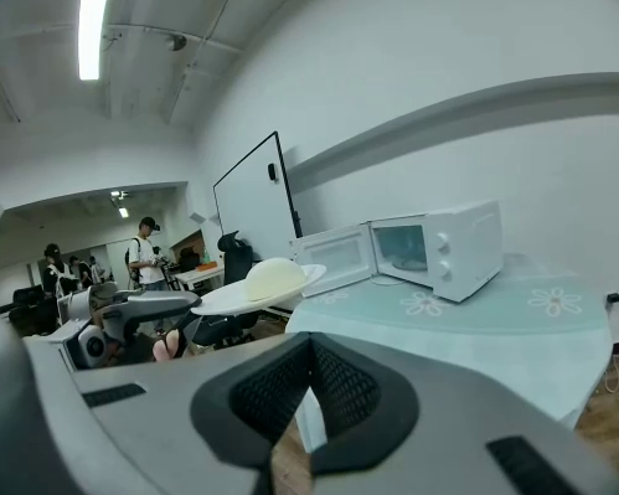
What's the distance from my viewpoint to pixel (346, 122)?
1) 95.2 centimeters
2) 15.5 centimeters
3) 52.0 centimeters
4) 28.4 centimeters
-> 1) 95.2 centimeters
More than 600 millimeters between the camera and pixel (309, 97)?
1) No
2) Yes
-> 2) Yes
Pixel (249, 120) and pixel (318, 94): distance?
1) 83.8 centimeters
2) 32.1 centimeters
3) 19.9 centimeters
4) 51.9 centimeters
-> 1) 83.8 centimeters
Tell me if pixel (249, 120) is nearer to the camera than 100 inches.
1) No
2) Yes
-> 2) Yes
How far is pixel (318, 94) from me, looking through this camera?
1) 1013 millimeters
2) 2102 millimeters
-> 1) 1013 millimeters
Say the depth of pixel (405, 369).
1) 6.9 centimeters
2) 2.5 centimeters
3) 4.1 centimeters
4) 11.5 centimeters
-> 1) 6.9 centimeters
